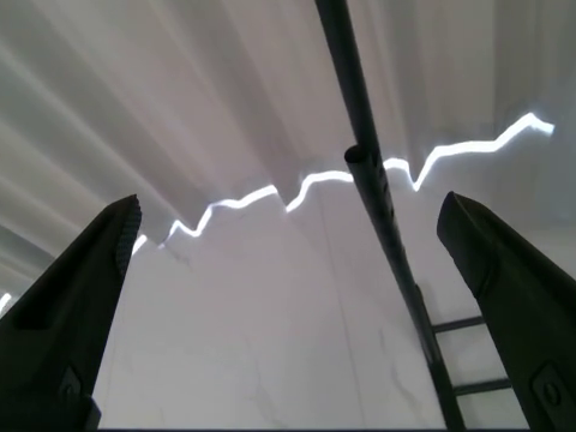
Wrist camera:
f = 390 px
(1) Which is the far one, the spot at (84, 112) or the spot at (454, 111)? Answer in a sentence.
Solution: That would be the spot at (454, 111).
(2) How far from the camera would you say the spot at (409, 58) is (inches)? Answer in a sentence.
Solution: It's about 38.2 inches away.
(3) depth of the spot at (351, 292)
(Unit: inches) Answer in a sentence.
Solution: The spot at (351, 292) sits about 41.6 inches away.
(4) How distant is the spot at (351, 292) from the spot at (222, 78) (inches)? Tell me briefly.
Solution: Straight line: 25.5 inches.
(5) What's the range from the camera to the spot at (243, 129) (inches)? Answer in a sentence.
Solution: The camera is 42.4 inches from the spot at (243, 129).
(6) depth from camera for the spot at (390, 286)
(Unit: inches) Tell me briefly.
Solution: Depth: 40.6 inches.
